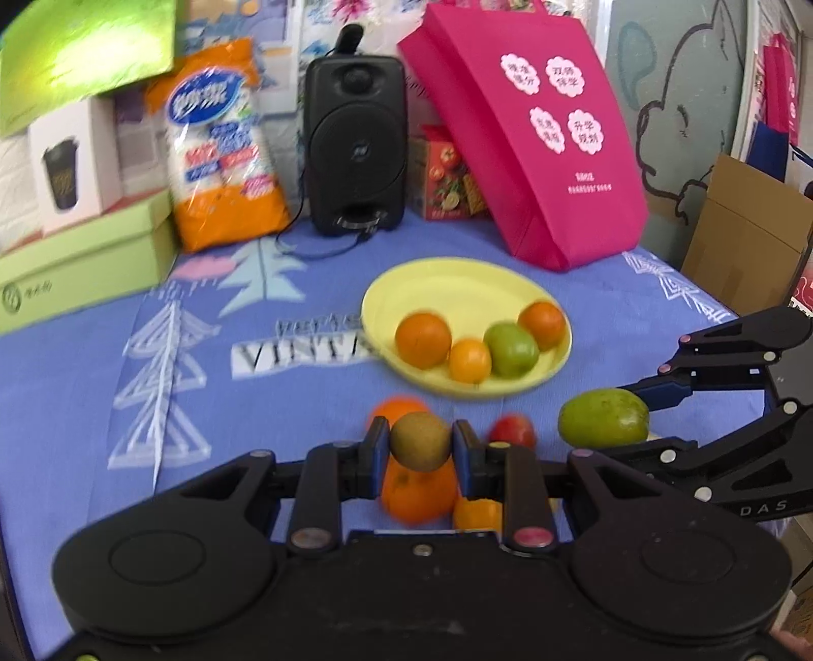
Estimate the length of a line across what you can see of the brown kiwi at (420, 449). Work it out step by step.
Real size ≈ 2.3 cm
Opposite edges: (420, 412), (420, 472)
Size in the image = 472 - 412 = 60 px
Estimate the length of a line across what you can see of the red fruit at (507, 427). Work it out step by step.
Real size ≈ 2.7 cm
Opposite edges: (492, 425), (535, 432)
Size in the image = √((535 - 492)² + (432 - 425)²) = 44 px
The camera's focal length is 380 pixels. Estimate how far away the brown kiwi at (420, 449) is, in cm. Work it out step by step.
Distance from the camera = focal length × real size / size in the image = 380 × 2.3 / 60 = 14.6 cm
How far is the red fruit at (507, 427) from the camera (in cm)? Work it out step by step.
Distance from the camera = focal length × real size / size in the image = 380 × 2.7 / 44 = 23.3 cm
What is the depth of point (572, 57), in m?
0.453
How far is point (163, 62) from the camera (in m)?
0.264
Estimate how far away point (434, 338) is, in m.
0.274
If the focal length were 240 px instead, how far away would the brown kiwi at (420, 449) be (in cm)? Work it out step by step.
Distance from the camera = focal length × real size / size in the image = 240 × 2.3 / 60 = 9.2 cm
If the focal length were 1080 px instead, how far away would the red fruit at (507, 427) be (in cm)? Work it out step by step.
Distance from the camera = focal length × real size / size in the image = 1080 × 2.7 / 44 = 66.3 cm
